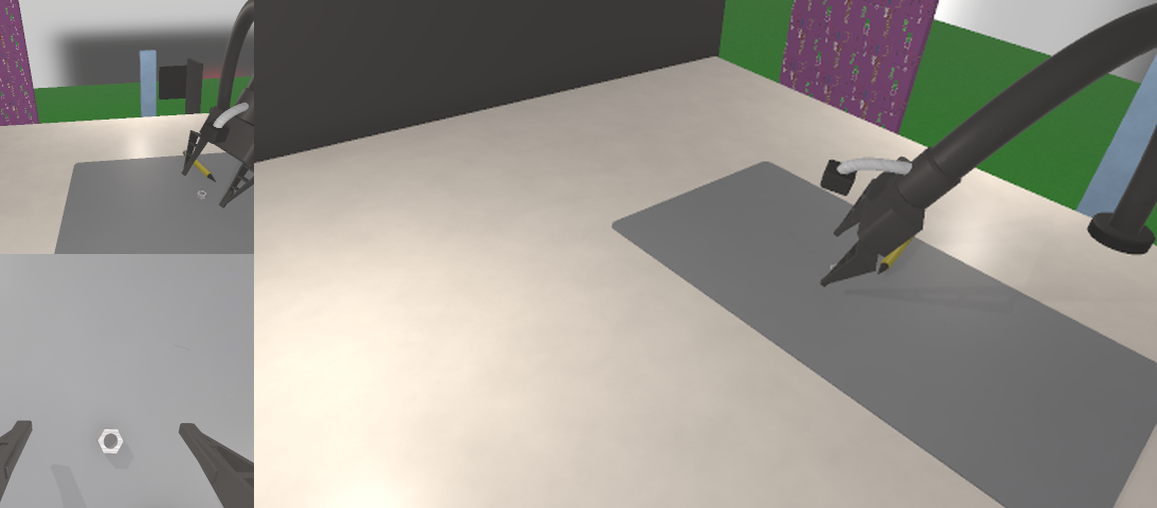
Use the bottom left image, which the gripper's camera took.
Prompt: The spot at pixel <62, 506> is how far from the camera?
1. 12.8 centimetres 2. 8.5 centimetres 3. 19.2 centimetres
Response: 1

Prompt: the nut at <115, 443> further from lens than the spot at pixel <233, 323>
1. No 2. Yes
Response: 1

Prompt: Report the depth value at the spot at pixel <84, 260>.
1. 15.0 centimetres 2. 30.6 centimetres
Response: 1

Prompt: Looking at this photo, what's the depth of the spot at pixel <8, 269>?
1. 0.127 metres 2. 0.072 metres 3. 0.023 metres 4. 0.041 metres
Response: 1

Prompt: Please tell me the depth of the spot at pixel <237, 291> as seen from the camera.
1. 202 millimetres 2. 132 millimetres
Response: 1

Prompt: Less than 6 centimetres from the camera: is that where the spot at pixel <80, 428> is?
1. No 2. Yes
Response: 1

